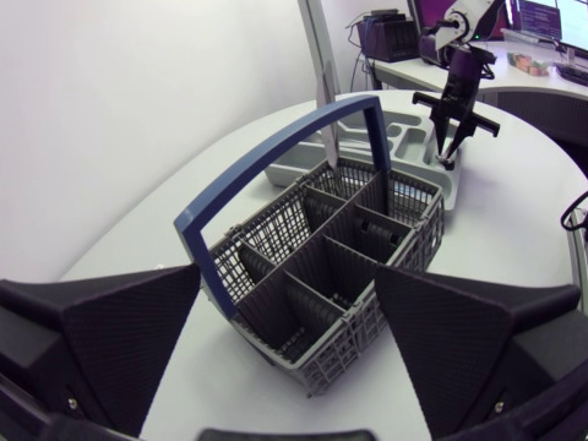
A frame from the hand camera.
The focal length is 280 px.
From the viewpoint of this photo, point column 357, row 232 is 28.8 cm away.
From the viewpoint of this photo, point column 446, row 202 is 34.8 cm away.
From the viewpoint of this photo, point column 147, row 381 is 6.3 cm away.
From the viewpoint of this photo, point column 357, row 266 is 24.2 cm away.
From the viewpoint of this photo, point column 156, row 183 is 69.1 cm away.
From the viewpoint of this photo, point column 348, row 121 is 64.1 cm away.
Point column 64, row 162 has a depth from the camera of 46.1 cm.
As the crow flies, point column 357, row 266 to point column 156, row 183 is 64.0 cm.
